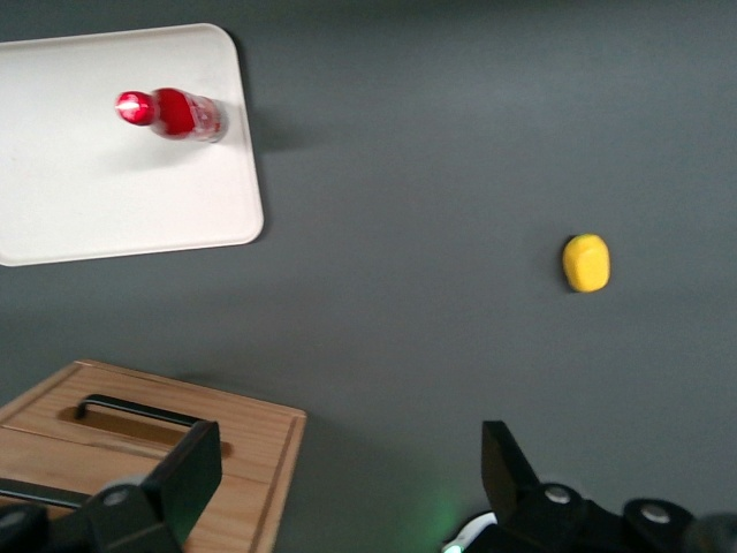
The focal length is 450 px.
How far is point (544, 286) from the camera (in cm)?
61.8
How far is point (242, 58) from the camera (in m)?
0.532
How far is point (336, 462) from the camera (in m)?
0.690
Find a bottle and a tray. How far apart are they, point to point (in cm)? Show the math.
Bottle: at (177, 114), depth ≈ 42.2 cm
Tray: at (96, 187), depth ≈ 56.8 cm
Difference across the image ≈ 17.5 cm
Depth difference = 56.8 − 42.2 = 14.6 cm
Distance = √(difference across the image² + depth difference²) = √(17.5² + 14.6²) = 22.8 cm
